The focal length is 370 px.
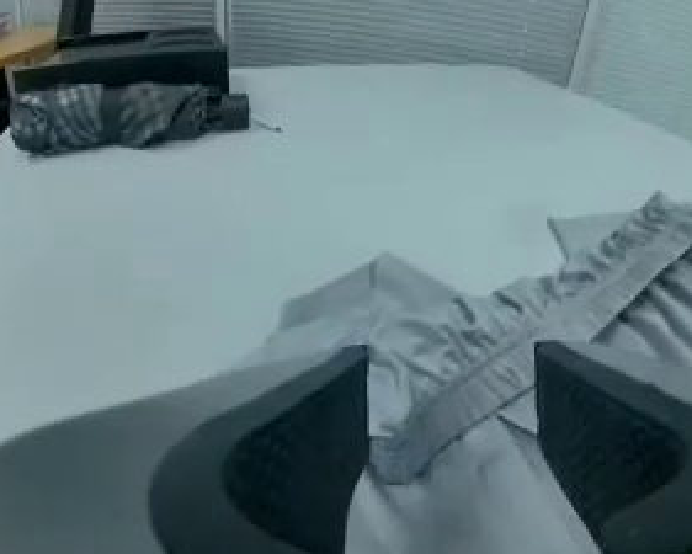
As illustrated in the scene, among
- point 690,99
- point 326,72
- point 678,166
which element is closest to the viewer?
point 678,166

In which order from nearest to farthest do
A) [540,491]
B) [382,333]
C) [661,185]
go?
[540,491], [382,333], [661,185]

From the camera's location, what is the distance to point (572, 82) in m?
0.818

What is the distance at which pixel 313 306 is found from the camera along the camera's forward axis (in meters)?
0.221

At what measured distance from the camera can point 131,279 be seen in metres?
0.240

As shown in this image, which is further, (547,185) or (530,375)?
(547,185)

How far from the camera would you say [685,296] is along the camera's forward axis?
7.82 inches

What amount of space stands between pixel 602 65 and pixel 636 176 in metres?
0.727

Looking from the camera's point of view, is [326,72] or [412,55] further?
[412,55]

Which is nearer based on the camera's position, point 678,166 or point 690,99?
point 678,166

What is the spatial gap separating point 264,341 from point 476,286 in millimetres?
131

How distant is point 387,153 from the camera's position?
1.226 ft

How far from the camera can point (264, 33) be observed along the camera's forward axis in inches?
38.99

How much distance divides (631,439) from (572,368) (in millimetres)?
22

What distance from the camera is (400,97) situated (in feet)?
1.717

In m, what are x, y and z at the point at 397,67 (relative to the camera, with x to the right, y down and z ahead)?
(0.090, -0.423, 0.676)

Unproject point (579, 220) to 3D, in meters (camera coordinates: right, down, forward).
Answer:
(0.202, -0.041, 0.281)

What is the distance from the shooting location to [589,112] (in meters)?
0.526

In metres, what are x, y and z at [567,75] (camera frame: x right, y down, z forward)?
(0.615, -0.555, 0.814)

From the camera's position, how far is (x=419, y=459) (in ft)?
0.500

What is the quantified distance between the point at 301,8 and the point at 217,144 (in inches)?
32.00

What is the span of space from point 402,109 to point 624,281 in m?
0.385

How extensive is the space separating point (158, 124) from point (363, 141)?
215 millimetres
